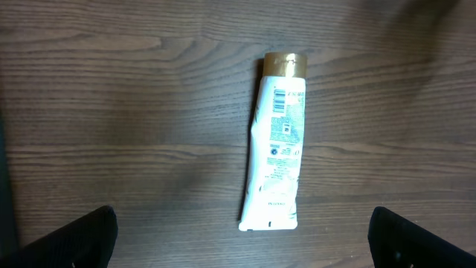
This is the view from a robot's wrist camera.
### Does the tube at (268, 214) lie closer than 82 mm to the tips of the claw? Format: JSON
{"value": false}

